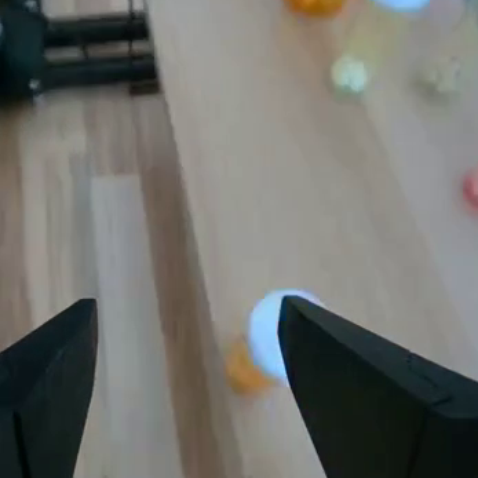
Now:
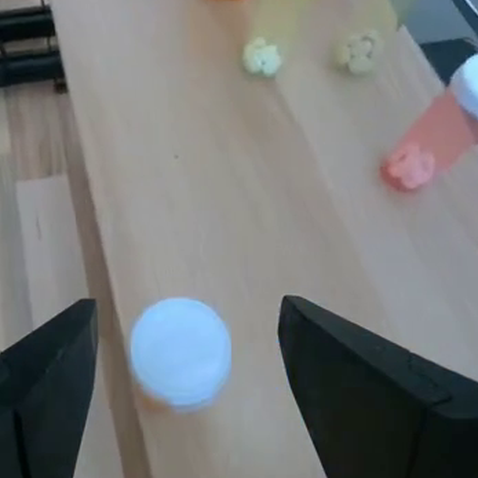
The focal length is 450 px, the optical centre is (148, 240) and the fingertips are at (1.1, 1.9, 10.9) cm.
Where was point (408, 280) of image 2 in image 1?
out of view
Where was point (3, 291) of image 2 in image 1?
[75, 278]
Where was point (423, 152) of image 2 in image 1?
out of view
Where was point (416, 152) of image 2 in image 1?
out of view
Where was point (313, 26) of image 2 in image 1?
[401, 47]
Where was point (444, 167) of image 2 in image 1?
out of view
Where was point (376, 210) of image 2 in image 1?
[458, 226]
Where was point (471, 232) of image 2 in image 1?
out of view
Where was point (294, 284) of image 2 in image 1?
[368, 291]
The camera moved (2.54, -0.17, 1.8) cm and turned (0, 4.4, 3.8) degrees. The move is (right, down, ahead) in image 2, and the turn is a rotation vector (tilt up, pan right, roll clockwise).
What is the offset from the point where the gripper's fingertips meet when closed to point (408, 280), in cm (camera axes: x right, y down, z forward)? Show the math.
In image 1: out of view, so can't triangulate
Depth by eye ≈ 19.1 cm
Right of the camera = (x − centre x) × depth / focal length = (408 − 148) × 19.1 / 450 = 11.0 cm
Down from the camera = (y − centre y) × depth / focal length = (280 − 240) × 19.1 / 450 = 1.7 cm
Offset = (right, down, depth) − fingertips = (11.0, 1.7, 19.1) − (1.1, 1.9, 10.9) = (9.9, -0.2, 8.2) cm
Would the fingertips close on that exact spot? no
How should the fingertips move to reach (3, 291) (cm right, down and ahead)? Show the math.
In image 1: (75, 278)
Lens distortion: small
Corrected for the turn = (75, 278) rotated by (0, -4.4, -3.8) degrees = (42, 285)
Parallax in x = 42 − 3 = 39 px
Pixels from centre = 42 − 148 = -106 px
Depth = (focal length × move right − pixels from centre × move ahead) / parallax = (450 × 2.54 − (-106) × 1.8) / 39 = (1143 − (-190.8)) / 39 = 1333.8 / 39 = 34.2 cm
Right of the camera = (x − centre x) × depth / focal length = (3 − 148) × 34.2 / 450 = -11.0 cm
Down from the camera = (y − centre y) × depth / focal length = (291 − 240) × 34.2 / 450 = 3.9 cm
Offset = (right, down, depth) − fingertips = (-11.0, 3.9, 34.2) − (1.1, 1.9, 10.9) = (-12.1, 2.0, 23.3) cm
Would the fingertips close on that exact spot? no
